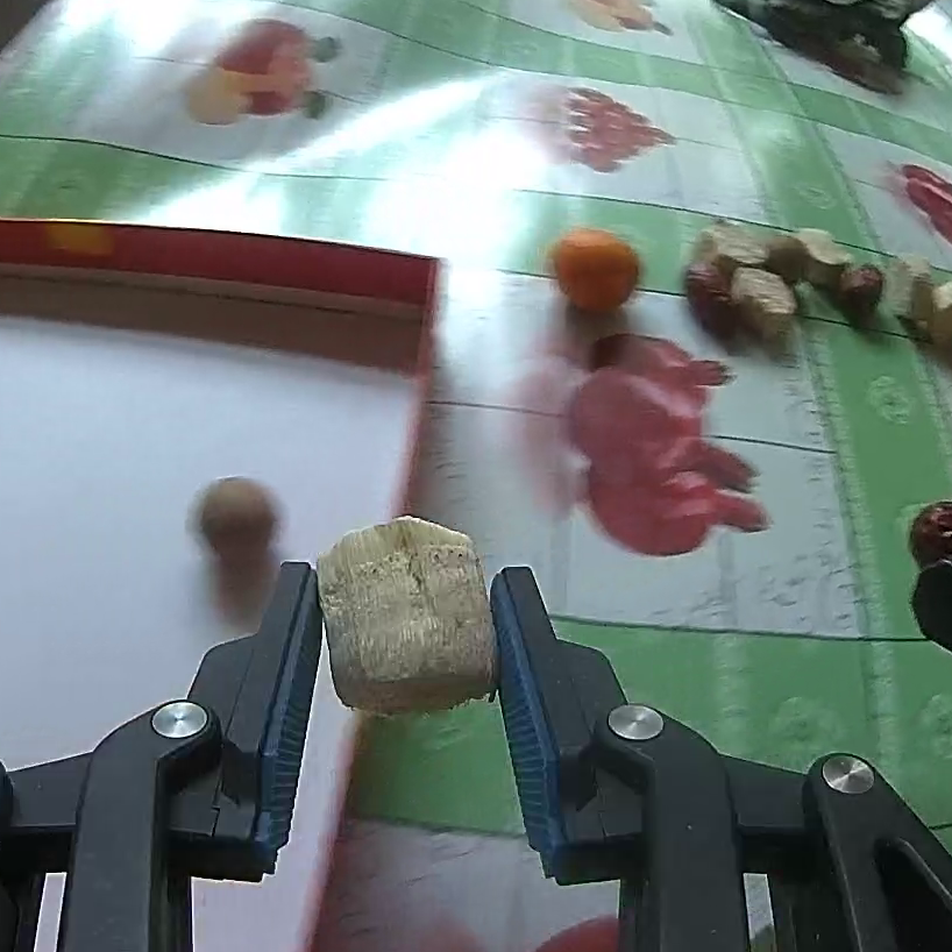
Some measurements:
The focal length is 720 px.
- With x counting up from the image's left edge, would assigning the orange seen at (x=595, y=265)'s x to the white chunk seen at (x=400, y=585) by mistake give an x that is too small or too large?
a. too small b. too large
- b.
- If both were identical tools, which would look smaller to this wrist camera, the orange seen at (x=595, y=265) or the white chunk?
a. the white chunk b. the orange
- b.
- Which would survive longer if the image were gradually cropped from the right: the orange seen at (x=595, y=265) or the white chunk?
a. the white chunk b. the orange
- a.
